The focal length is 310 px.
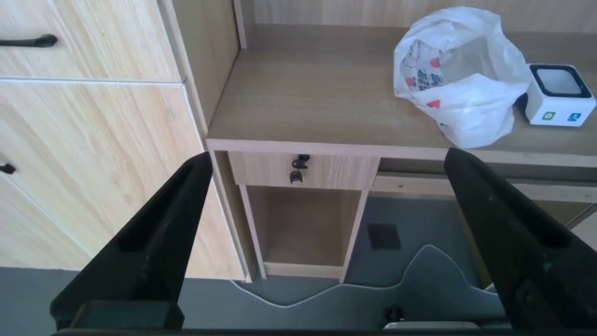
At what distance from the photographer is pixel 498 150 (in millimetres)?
492

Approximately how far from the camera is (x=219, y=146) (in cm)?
50.8

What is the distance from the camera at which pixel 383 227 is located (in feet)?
3.531

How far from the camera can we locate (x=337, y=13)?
2.383 ft

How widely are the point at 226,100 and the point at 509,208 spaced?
0.530 meters

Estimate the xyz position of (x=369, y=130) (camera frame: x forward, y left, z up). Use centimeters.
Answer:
(51.8, -12.5, 7.5)

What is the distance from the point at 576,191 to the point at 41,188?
3.425ft

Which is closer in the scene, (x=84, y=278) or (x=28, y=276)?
(x=84, y=278)

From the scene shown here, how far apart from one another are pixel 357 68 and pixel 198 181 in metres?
0.591

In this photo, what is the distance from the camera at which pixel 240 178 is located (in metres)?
0.588

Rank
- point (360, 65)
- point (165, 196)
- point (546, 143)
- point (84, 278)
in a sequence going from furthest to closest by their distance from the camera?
point (360, 65)
point (546, 143)
point (165, 196)
point (84, 278)

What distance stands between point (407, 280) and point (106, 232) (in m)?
0.868

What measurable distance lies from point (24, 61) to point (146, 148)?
0.624ft

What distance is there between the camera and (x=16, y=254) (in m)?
0.843

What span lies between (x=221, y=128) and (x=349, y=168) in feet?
0.774

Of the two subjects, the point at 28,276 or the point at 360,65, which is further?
the point at 28,276

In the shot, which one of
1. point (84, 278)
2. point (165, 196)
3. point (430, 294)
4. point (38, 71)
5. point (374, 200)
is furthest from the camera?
point (374, 200)

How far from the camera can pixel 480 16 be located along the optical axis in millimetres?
592

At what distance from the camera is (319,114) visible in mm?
543

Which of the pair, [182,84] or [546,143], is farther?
[546,143]

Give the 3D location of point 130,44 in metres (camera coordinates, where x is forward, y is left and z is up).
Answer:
(0.386, 0.211, 0.166)

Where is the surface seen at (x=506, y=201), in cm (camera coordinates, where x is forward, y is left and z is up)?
(9.7, -6.7, -0.8)

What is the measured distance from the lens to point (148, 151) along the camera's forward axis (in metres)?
0.523
